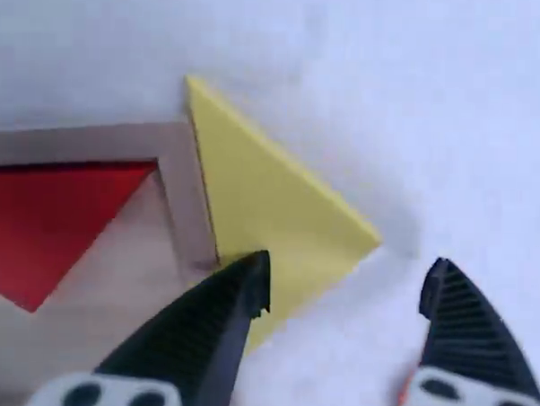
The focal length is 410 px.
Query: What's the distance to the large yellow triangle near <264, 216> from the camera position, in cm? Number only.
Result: 12.4
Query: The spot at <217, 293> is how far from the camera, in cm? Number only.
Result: 10.6
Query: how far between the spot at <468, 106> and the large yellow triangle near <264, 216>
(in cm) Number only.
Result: 6.5
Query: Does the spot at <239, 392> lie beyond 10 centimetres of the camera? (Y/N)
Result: Y
